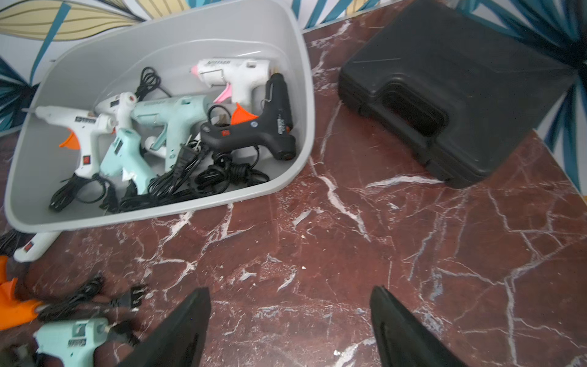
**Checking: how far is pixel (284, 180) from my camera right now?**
24.0 centimetres

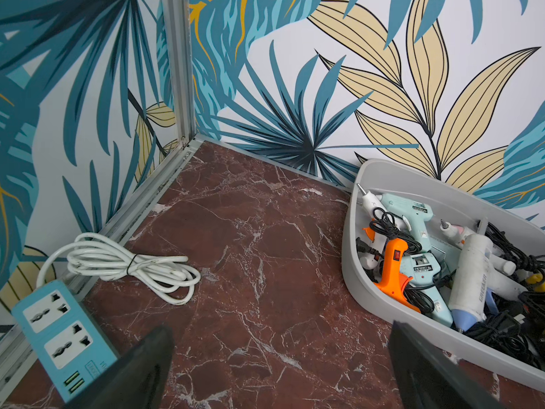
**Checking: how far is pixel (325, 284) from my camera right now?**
40.2 centimetres

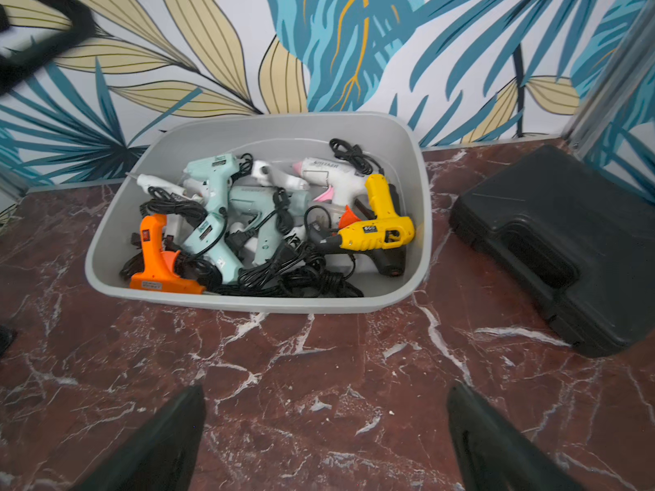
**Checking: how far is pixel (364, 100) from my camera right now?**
49.1 centimetres

